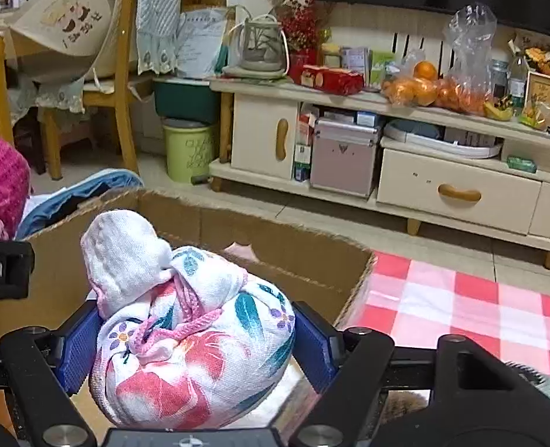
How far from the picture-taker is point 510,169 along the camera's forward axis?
117.1 centimetres

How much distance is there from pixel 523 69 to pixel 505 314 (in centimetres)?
117.9

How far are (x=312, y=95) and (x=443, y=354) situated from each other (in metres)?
1.288

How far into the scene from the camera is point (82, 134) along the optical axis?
1.861 meters

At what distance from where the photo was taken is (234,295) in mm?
119

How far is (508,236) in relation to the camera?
1.222 meters

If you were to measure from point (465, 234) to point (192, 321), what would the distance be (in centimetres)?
144.8

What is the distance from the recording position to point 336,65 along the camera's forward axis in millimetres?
1389

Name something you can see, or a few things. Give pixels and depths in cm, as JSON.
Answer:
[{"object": "red-and-white checked cloth", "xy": [484, 312], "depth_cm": 37.9}]

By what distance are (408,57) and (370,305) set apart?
122.7cm

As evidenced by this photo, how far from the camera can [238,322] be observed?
11.3 centimetres

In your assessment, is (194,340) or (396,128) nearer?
(194,340)

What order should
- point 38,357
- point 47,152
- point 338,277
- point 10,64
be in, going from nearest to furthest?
point 38,357 → point 338,277 → point 10,64 → point 47,152

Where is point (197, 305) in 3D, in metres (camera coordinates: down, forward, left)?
(0.022, 0.115, 0.020)

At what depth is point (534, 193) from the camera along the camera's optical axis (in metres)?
1.150

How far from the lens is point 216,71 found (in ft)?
5.145

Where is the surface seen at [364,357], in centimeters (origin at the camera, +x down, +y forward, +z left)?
(2.7, 8.5, -1.9)

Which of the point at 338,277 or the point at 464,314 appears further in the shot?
the point at 464,314
